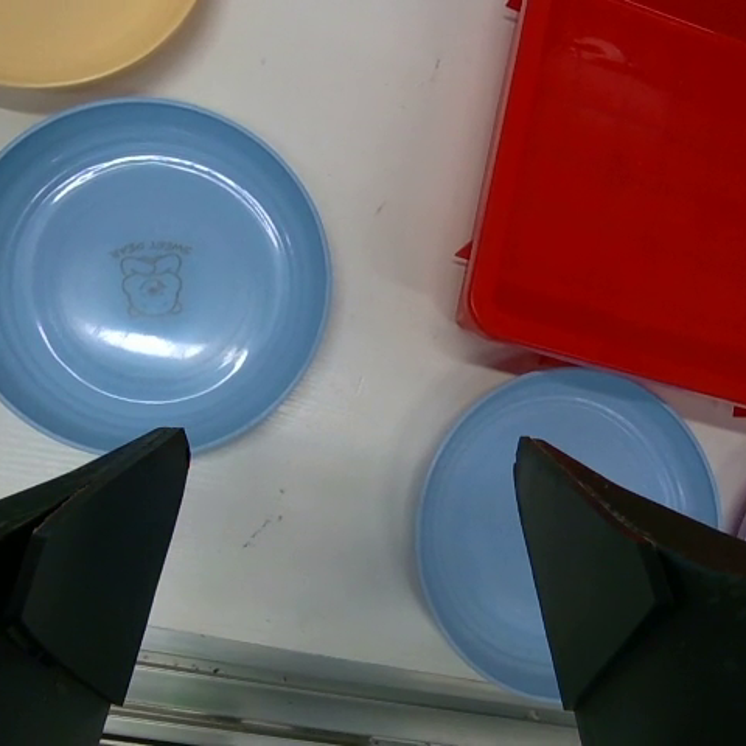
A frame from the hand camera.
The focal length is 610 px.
**Should a helper move the yellow plate at (6,42) left or right, as seen here, to put it in line with the gripper?**
Right

**Moving the yellow plate at (6,42) horizontally to reach the light blue plate at (142,260): right or left?**
Right

**Does a forward move of 10 cm take the gripper's fingertips past the yellow plate at (6,42)? Yes or no?**
No

